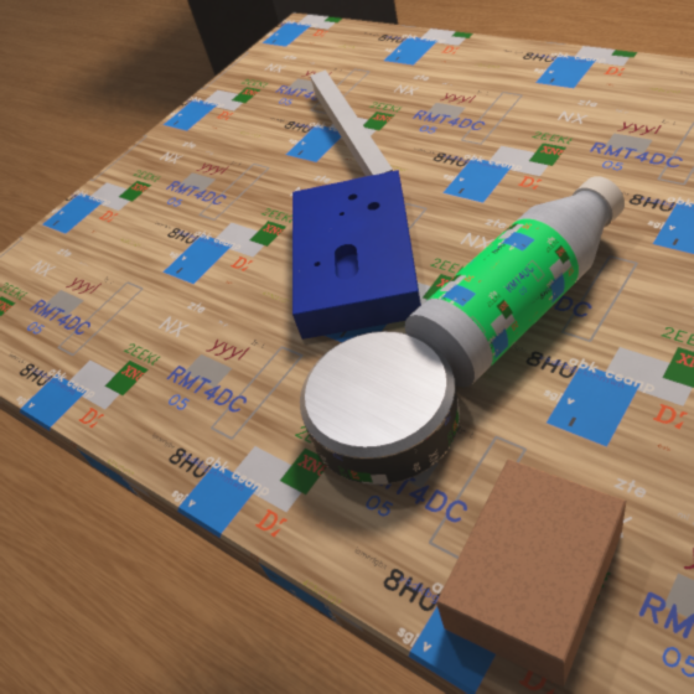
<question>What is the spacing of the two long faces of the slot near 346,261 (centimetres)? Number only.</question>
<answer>1.5</answer>
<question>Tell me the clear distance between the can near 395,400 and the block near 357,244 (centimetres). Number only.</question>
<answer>3.4</answer>
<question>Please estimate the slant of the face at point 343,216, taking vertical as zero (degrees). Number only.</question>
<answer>89</answer>
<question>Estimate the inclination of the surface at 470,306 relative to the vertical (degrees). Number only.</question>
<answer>71</answer>
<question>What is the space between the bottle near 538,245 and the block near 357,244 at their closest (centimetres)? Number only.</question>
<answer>1.8</answer>
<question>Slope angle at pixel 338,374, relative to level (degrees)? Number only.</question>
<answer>0</answer>
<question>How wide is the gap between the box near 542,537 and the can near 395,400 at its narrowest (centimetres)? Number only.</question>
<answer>3.9</answer>
